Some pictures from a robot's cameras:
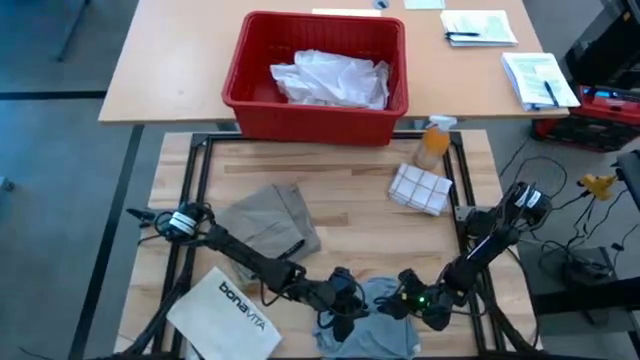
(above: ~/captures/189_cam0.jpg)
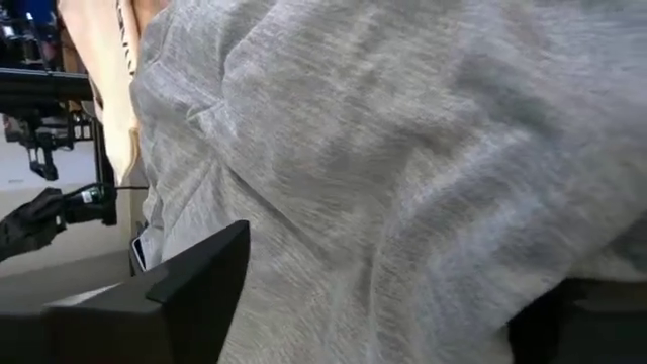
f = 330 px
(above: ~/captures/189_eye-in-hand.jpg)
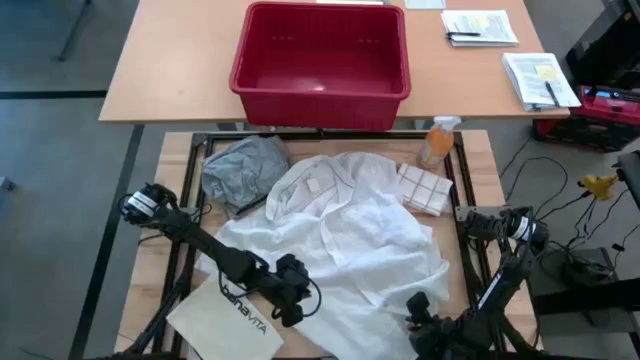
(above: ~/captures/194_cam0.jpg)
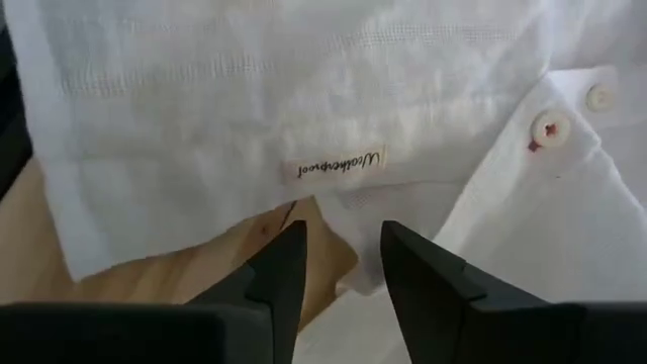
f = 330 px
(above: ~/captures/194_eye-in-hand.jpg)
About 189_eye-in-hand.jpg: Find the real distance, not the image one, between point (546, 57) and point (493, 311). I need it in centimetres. 5.7 cm.
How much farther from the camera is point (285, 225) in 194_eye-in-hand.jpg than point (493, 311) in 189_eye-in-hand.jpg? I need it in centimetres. 3.4 cm.
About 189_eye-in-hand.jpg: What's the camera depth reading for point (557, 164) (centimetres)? 6.5 cm.
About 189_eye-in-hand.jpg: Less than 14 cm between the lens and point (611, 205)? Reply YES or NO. YES.
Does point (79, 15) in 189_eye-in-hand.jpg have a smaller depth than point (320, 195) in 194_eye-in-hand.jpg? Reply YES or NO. NO.
